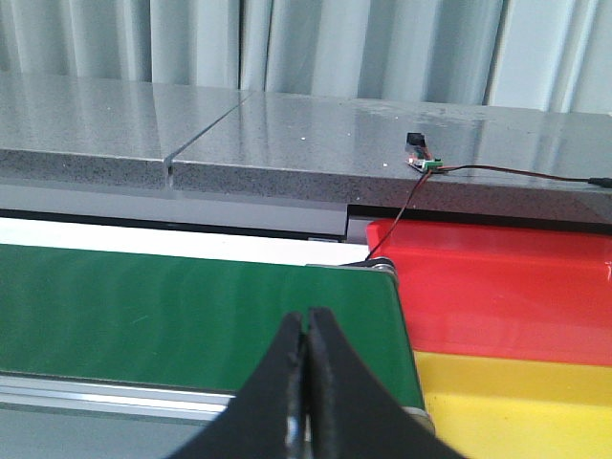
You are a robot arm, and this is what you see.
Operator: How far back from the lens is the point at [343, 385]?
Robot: Maybe 7.9 centimetres.
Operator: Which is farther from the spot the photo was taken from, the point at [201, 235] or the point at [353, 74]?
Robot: The point at [353, 74] is further away.
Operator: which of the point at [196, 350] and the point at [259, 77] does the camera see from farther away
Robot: I think the point at [259, 77].
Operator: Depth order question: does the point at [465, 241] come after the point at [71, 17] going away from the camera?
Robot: No
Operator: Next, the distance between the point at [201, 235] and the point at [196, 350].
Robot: Straight line: 31.9 centimetres.
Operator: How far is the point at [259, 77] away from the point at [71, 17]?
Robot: The distance is about 48.0 centimetres.
